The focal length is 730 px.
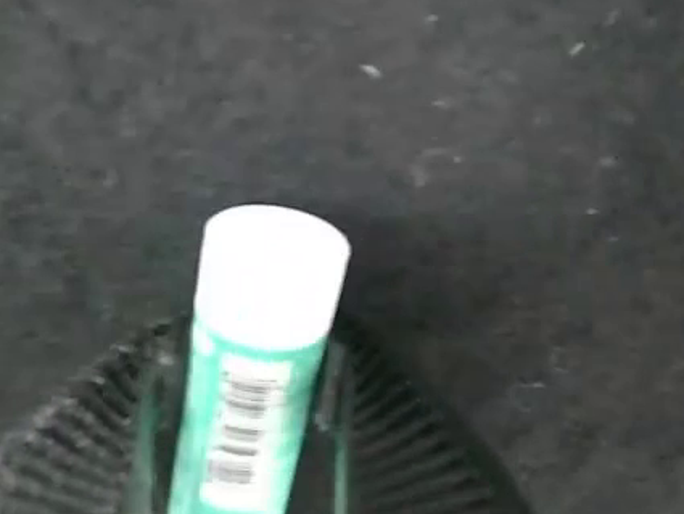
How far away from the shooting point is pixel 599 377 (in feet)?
0.42

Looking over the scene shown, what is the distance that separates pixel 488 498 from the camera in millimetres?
92

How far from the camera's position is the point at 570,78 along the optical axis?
0.10 metres

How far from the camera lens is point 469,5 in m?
0.10

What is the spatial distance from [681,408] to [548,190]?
4.9cm

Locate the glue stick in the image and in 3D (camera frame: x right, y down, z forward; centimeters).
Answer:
(251, 385), at (-1.4, 2.0, 11.3)

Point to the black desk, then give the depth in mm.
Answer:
[493,47], 101 mm

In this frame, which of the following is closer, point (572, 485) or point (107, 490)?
point (107, 490)

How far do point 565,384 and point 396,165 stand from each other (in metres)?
0.05

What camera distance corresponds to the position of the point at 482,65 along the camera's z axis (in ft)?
0.33

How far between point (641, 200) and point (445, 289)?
0.104 feet

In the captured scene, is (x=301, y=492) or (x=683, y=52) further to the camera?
(x=301, y=492)

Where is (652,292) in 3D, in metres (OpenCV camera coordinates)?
(0.048, 0.005, 0.120)

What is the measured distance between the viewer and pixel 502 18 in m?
0.10

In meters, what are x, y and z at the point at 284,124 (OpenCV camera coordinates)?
(-0.008, -0.019, 0.105)

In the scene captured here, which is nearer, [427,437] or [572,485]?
[427,437]

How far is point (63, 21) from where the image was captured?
97 mm

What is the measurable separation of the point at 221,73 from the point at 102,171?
0.080 feet

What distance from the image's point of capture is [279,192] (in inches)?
4.36
